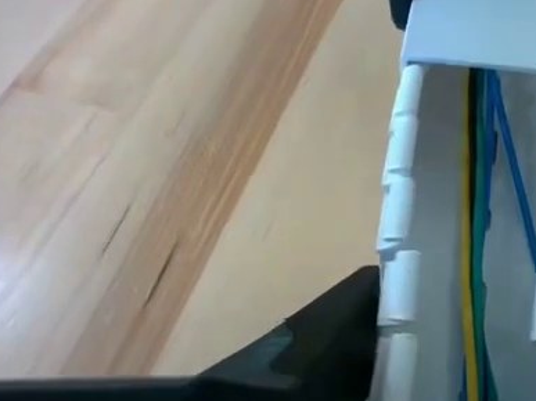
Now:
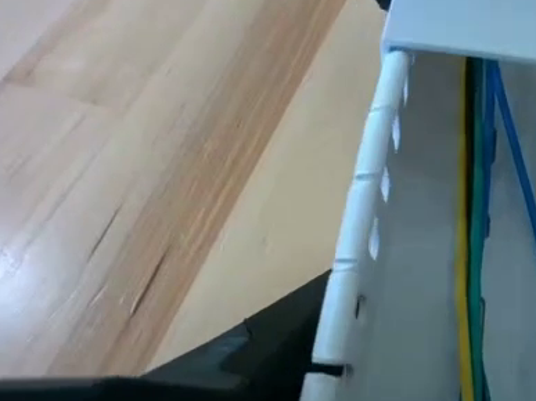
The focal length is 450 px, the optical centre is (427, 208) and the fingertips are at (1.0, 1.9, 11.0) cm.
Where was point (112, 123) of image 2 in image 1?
[119, 125]
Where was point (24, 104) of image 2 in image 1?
[33, 108]
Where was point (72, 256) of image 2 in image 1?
[88, 249]
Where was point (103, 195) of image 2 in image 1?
[114, 192]
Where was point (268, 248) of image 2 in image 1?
[270, 240]
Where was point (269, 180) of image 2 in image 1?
[271, 176]
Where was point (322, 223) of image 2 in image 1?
[322, 214]
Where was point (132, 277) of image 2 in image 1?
[145, 267]
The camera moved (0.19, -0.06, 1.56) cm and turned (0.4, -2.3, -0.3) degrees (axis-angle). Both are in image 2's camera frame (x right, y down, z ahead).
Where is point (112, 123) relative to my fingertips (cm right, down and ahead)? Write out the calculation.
Match in image 1: (119, 125)
Lens distortion: small
With the camera's turn undone = (119, 125) rotated by (-0.4, 2.3, 0.3) degrees = (146, 129)
Shift in x = 146 - 112 = 34 px
Pixels from centre = 146 - 427 = -281 px
Depth = (focal length × move right - pixels from centre × move ahead) / shift = (450 × 0.19 - (-281) × 1.56) / 34 = (85.5 - (-438.36)) / 34 = 523.86 / 34 = 15.4 cm
Right of the camera = (x - centre x) × depth / focal length = (112 - 427) × 15.4 / 450 = -10.8 cm
Down from the camera = (y - centre y) × depth / focal length = (123 - 208) × 15.4 / 450 = -2.9 cm
Offset = (right, down, depth) - fingertips = (-10.8, -2.9, 15.4) - (1.0, 1.9, 11.0) = (-11.8, -4.8, 4.4) cm
Would the fingertips close on that exact spot? no
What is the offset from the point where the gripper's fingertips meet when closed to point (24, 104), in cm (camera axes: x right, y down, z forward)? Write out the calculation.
Match in image 1: (33, 108)
Lens distortion: small
With the camera's turn undone = (33, 108) rotated by (-0.4, 2.3, 0.3) degrees = (65, 113)
Shift in x = 65 - 24 = 41 px
Pixels from centre = 65 - 427 = -362 px
Depth = (focal length × move right - pixels from centre × move ahead) / shift = (450 × 0.19 - (-362) × 1.56) / 41 = (85.5 - (-564.72)) / 41 = 650.22 / 41 = 15.9 cm
Right of the camera ≈ -14.5 cm
Down from the camera ≈ -3.7 cm
Offset = (right, down, depth) - fingertips = (-14.5, -3.7, 15.9) - (1.0, 1.9, 11.0) = (-15.5, -5.6, 4.9) cm
Would the fingertips close on that exact spot? no
